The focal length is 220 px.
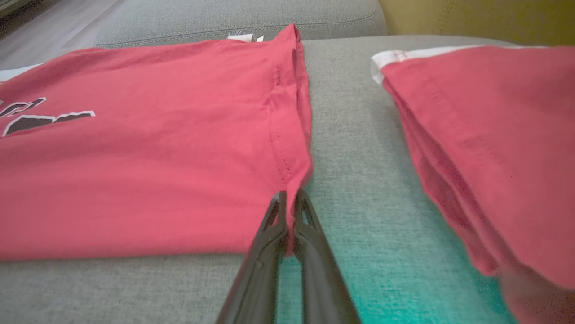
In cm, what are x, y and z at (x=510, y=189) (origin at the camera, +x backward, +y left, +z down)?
(-7.1, -7.4, 0.3)

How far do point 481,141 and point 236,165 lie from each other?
0.349 ft

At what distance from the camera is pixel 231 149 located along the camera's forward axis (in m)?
0.122

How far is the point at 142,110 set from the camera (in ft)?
0.493

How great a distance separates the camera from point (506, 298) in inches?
2.84

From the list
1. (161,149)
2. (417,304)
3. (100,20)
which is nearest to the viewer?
(417,304)

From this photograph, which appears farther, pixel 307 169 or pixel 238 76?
pixel 238 76

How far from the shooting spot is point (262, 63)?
0.178 m

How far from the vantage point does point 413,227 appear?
3.91 inches

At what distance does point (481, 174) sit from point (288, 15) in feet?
1.219

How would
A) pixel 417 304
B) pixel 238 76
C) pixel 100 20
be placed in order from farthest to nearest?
pixel 100 20
pixel 238 76
pixel 417 304

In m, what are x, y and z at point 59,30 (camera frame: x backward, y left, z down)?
(-1.414, 1.578, -1.030)

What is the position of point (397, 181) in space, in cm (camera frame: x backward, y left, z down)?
(-11.3, -5.6, 0.1)

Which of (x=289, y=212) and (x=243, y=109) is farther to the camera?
(x=243, y=109)

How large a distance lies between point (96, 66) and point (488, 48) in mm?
303

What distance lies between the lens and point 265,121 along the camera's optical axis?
129 millimetres

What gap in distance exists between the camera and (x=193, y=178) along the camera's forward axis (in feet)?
0.376

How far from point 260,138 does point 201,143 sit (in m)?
0.035

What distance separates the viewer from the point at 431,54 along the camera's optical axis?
0.116m

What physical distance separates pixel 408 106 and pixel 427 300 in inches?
3.18

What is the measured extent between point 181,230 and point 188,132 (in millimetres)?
61

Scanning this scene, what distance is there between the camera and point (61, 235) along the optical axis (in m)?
0.101

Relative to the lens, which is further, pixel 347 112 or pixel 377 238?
pixel 347 112
